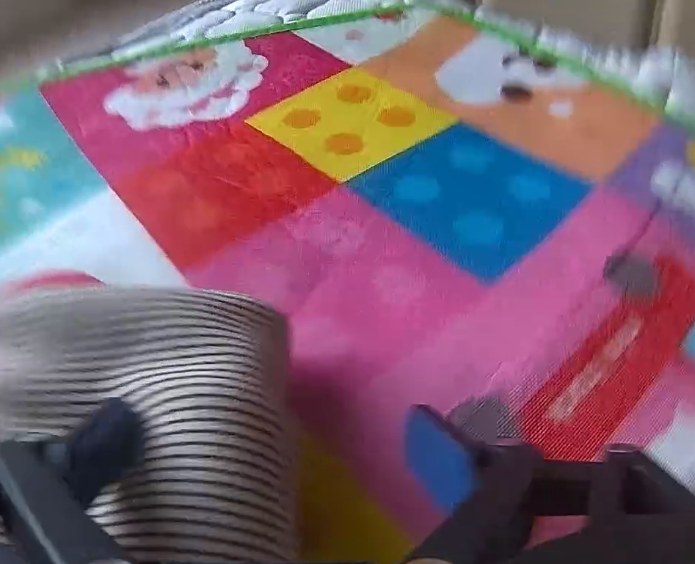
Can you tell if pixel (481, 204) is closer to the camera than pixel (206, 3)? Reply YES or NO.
YES.
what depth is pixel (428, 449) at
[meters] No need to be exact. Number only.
0.12
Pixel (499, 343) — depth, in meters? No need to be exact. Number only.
0.21
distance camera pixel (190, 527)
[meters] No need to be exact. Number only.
0.10
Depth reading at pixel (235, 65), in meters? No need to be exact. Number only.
0.39
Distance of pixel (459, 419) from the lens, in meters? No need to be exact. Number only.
0.19
